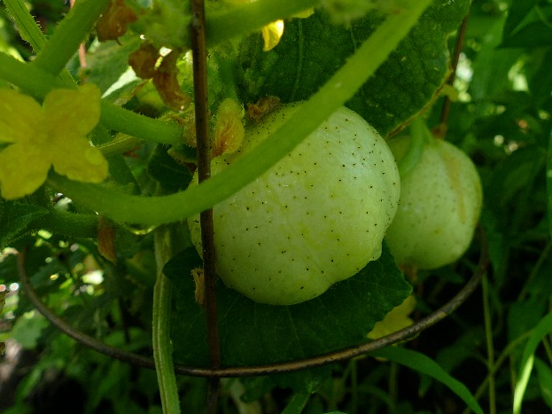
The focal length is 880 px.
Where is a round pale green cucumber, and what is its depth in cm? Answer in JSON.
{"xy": [307, 212], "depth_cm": 30.5}
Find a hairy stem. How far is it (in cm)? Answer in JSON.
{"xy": [273, 143], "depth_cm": 24.3}
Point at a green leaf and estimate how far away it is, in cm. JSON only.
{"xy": [340, 42], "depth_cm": 34.2}
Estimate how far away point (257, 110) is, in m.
0.329
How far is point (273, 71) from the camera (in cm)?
33.9
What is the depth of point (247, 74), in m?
0.336
